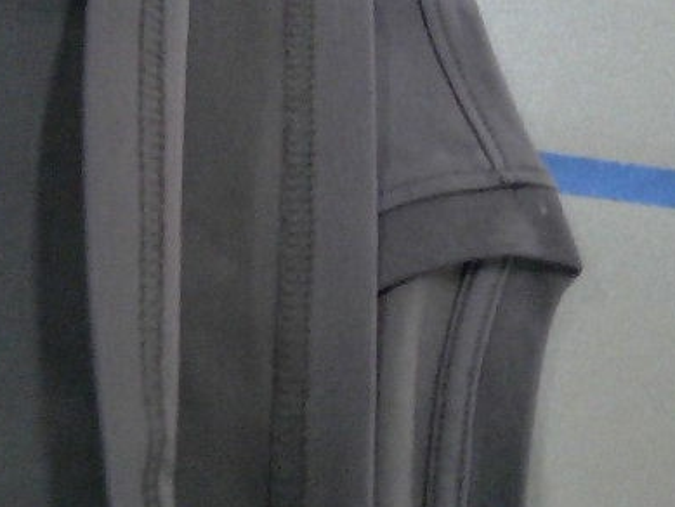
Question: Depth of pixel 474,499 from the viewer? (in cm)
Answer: 17.7

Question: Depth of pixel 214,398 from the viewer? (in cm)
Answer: 16.8

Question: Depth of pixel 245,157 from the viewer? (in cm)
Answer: 17.7

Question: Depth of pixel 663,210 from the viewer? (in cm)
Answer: 20.2

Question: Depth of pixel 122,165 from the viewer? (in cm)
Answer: 17.0

